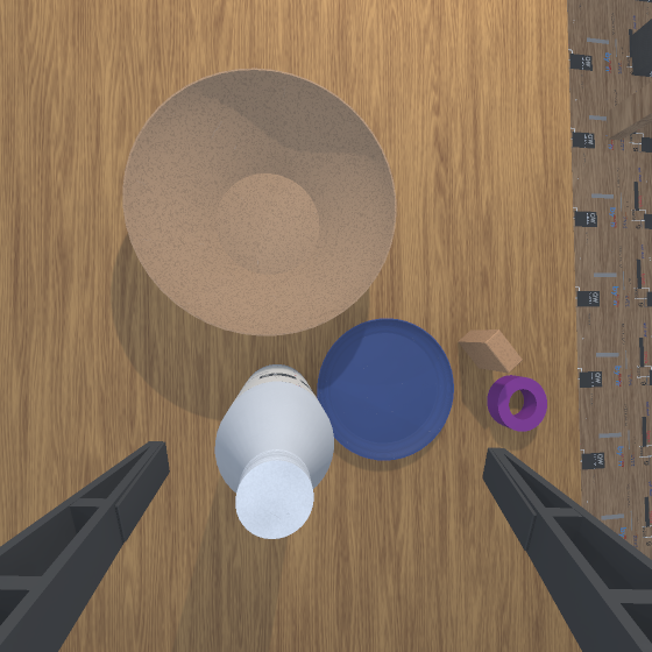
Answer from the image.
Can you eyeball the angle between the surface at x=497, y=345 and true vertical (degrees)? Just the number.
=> 89
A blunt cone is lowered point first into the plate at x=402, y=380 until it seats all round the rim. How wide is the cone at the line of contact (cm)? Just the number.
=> 14.2
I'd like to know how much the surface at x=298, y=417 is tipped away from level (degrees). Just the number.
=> 64
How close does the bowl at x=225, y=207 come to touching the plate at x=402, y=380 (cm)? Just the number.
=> 5.0
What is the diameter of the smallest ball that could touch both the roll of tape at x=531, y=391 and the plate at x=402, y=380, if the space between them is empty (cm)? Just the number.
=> 4.5
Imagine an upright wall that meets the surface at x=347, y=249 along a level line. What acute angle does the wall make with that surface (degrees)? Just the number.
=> 48
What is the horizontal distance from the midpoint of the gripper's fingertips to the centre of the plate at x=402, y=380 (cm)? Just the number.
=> 9.8
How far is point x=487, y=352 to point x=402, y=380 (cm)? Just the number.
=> 8.7
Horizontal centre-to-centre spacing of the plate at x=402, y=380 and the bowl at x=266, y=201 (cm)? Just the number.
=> 20.5
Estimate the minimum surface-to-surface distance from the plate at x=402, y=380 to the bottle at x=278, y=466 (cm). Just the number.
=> 0.6
